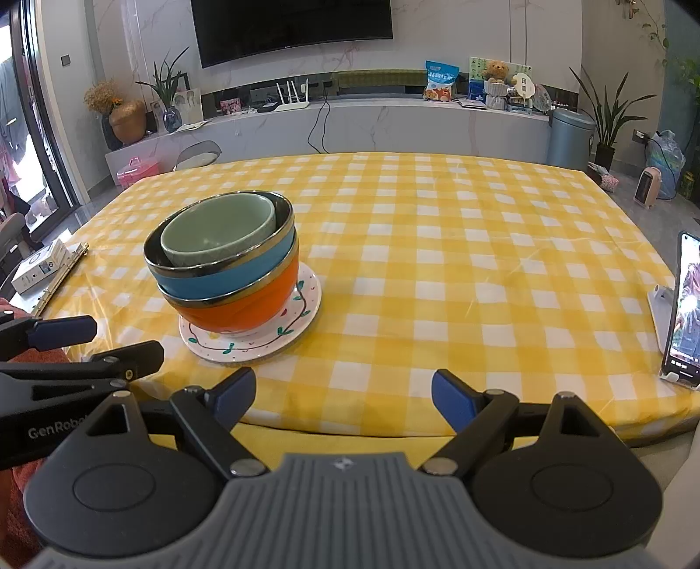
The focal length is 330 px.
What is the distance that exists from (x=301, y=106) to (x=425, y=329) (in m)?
1.770

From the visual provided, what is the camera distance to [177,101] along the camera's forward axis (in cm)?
173.4

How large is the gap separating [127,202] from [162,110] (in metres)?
1.761

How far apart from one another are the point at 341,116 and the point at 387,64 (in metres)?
0.453

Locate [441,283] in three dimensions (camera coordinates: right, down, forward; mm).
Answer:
(102, -12, 336)

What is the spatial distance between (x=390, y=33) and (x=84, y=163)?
7.918ft

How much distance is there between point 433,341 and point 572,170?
0.608 metres

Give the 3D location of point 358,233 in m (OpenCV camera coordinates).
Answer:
(0.018, -0.079, 0.416)

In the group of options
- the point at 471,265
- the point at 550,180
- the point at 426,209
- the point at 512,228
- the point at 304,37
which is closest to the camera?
the point at 471,265

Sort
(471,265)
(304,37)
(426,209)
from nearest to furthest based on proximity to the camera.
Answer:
(471,265) < (426,209) < (304,37)

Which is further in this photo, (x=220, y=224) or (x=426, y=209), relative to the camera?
(x=426, y=209)

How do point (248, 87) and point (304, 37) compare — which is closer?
point (304, 37)

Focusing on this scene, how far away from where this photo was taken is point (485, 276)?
0.338 meters

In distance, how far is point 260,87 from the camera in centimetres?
173.0

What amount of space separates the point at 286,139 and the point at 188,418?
6.274ft

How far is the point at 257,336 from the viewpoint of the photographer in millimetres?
288

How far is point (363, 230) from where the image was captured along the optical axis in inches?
16.52

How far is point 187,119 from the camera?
1813mm

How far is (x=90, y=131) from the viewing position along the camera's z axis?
5.846 ft

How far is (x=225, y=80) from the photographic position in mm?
1712

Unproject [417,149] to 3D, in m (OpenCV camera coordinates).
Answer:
(0.397, -0.800, 1.644)

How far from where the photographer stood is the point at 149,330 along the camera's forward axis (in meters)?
0.317

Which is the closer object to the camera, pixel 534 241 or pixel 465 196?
pixel 534 241
